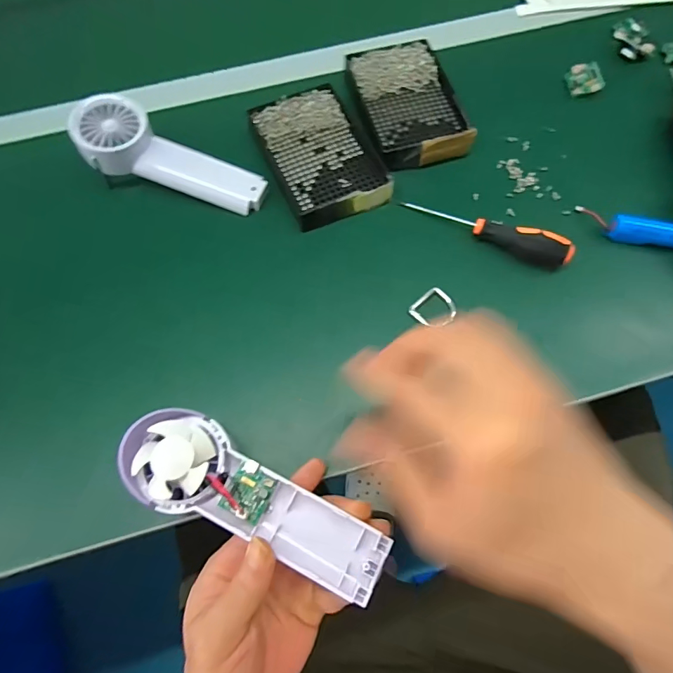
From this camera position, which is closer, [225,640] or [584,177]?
[225,640]

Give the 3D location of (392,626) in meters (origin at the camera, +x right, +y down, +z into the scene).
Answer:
(0.051, 0.264, 0.399)

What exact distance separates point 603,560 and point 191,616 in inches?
9.09

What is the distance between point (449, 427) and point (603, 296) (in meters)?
0.270

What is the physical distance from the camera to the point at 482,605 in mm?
399

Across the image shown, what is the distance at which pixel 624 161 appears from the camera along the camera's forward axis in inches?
15.99

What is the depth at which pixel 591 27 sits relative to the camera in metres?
0.483

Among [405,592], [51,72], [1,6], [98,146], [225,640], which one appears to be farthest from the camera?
[51,72]

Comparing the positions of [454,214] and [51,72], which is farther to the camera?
[51,72]

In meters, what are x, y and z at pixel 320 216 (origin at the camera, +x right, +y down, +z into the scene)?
(-0.014, -0.103, 0.375)

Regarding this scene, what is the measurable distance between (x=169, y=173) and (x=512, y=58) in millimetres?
382

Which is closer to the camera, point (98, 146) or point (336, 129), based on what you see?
point (98, 146)

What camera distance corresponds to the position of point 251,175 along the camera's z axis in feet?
1.308

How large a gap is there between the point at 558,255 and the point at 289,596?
1.069 ft

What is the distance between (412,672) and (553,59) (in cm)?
62.0

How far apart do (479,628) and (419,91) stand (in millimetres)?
505

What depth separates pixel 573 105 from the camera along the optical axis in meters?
0.441

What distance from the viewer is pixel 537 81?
46.0 cm

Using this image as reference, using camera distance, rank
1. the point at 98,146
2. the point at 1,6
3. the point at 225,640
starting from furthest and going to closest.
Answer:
the point at 1,6 → the point at 98,146 → the point at 225,640

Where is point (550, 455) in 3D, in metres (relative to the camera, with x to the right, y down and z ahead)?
(0.088, 0.049, 0.180)

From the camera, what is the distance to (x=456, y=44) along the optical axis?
47.5 centimetres

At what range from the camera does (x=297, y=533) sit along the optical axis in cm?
27.9

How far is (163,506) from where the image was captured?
0.903ft
